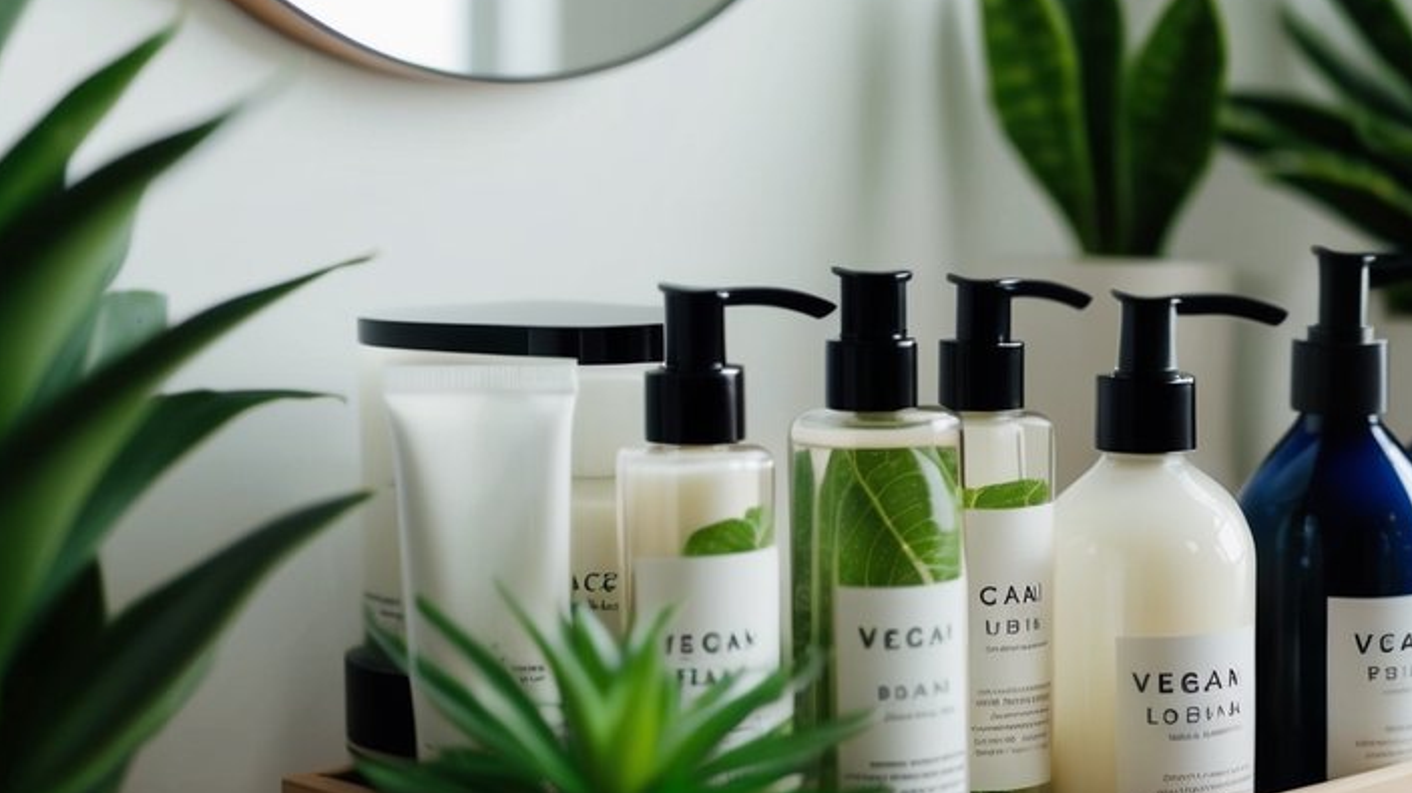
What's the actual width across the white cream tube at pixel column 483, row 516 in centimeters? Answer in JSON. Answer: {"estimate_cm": 4.4}
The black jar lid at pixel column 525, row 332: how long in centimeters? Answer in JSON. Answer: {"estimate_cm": 8.6}
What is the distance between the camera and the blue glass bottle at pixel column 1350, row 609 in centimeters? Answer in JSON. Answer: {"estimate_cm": 102.0}
